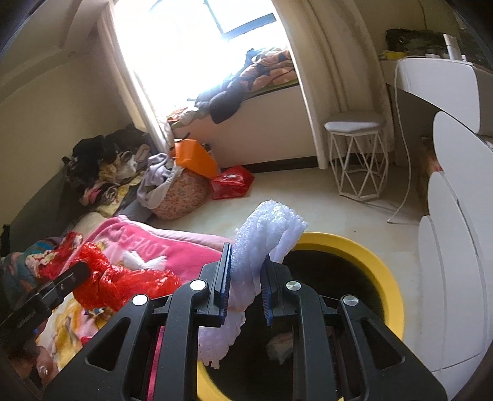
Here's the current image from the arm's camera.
(1) Drag the yellow bin at (341, 247) horizontally toward the nearest side edge of the frame. Which of its sides is at the front, right or left?
Solution: right
(2) If you faced the camera, which of your ears, left or right, would be nearer to the yellow bin at (341, 247)?
Solution: left
